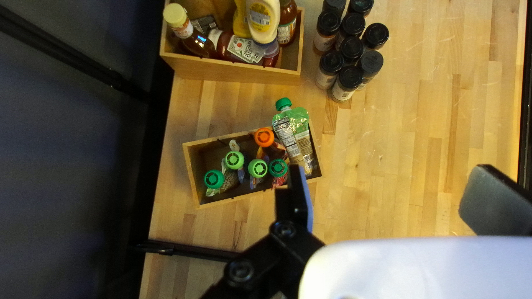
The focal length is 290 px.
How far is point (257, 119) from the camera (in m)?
0.66
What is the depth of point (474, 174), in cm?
14.2
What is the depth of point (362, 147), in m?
0.63
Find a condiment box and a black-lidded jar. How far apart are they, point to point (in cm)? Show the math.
Condiment box: at (194, 67), depth: about 60.0 cm
Black-lidded jar: at (331, 60), depth: about 54.7 cm
Gap in the image plane: about 26.9 cm
Depth gap = 60.0 - 54.7 = 5.3 cm
Straight-line distance = sqrt(gap in the image plane^2 + depth gap^2) = sqrt(26.9^2 + 5.3^2) = 27.4 cm
